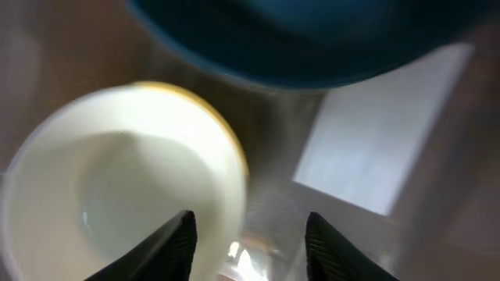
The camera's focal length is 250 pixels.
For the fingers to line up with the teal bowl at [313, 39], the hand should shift 4 centimetres right.
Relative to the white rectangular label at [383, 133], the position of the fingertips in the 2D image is lower.
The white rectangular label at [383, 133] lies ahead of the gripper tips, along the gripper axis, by 10 centimetres.
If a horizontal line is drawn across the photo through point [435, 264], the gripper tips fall above it.
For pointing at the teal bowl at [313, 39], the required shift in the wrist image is up.
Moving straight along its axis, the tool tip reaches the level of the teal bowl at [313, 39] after 10 centimetres.
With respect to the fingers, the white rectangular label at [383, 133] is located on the right.
